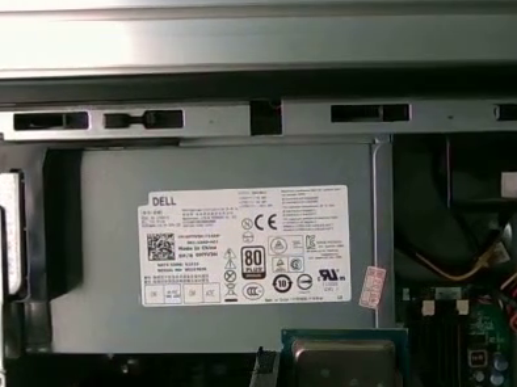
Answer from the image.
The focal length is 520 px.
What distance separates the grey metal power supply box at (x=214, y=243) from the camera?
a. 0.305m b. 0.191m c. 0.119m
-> b
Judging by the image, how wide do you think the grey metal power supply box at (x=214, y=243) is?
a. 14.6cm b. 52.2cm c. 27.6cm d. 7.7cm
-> d
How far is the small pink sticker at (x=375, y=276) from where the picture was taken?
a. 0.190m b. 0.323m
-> a
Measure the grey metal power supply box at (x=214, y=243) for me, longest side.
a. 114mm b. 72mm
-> a
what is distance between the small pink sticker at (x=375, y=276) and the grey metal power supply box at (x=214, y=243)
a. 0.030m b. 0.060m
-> b
